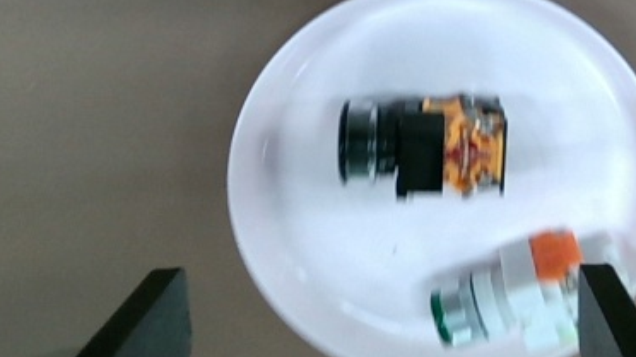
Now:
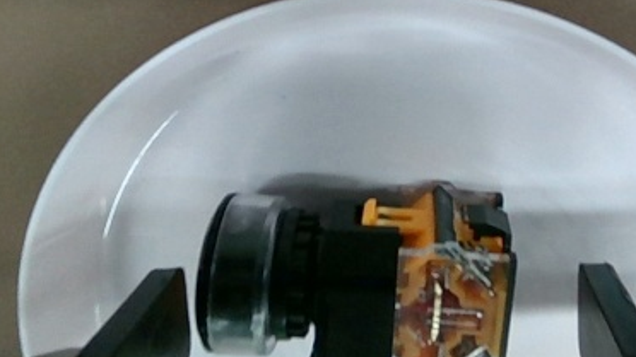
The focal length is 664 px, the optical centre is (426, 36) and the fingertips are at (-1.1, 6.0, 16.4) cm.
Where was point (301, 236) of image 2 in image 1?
[391, 119]
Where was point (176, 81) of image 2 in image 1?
[314, 40]
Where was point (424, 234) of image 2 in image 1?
[457, 113]
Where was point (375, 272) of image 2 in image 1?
[431, 130]
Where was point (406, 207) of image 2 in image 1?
[446, 102]
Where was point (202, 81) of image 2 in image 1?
[325, 41]
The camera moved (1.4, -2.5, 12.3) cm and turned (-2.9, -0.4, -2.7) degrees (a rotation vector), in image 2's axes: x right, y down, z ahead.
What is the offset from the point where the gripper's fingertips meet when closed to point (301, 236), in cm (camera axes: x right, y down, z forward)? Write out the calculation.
In image 1: (391, 119)
Lens distortion: small
With the camera's turn undone = (391, 119) rotated by (2.9, 0.4, 2.7) degrees = (393, 83)
Shift in y = 83 - 236 = -153 px
Pixels from centre = 83 - 36 = 47 px
Depth = (focal length · move down - pixels from centre · move ahead) / shift = (664 · (-2.5) - 47 · 12.3) / (-153) = (-1660 - 578.1) / (-153) = -2238.1 / (-153) = 14.6 cm
Right of the camera = (x - centre x) · depth / focal length = (301 - 426) · 14.6 / 664 = -2.7 cm
Down from the camera = (y - centre y) · depth / focal length = (236 - 36) · 14.6 / 664 = 4.4 cm
Offset = (right, down, depth) - fingertips = (-2.7, 4.4, 14.6) - (-1.1, 6.0, 16.4) = (-1.6, -1.6, -1.8) cm
Is that point where the fingertips would close? maybe
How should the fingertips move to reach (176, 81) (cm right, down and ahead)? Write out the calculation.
In image 1: (314, 40)
Lens distortion: small
With the camera's turn undone = (314, 40) rotated by (2.9, 0.4, 2.7) degrees = (319, 1)
Shift in x = 319 - 176 = 143 px
Pixels from centre = 319 - 426 = -107 px
Depth = (focal length · move right - pixels from centre · move ahead) / shift = (664 · 1.4 - (-107) · 12.3) / 143 = (929.6 - (-1316.1)) / 143 = 2245.7 / 143 = 15.7 cm
Right of the camera = (x - centre x) · depth / focal length = (176 - 426) · 15.7 / 664 = -5.9 cm
Down from the camera = (y - centre y) · depth / focal length = (81 - 36) · 15.7 / 664 = 1.1 cm
Offset = (right, down, depth) - fingertips = (-5.9, 1.1, 15.7) - (-1.1, 6.0, 16.4) = (-4.8, -4.9, -0.7) cm
Is that point where the fingertips would close? no
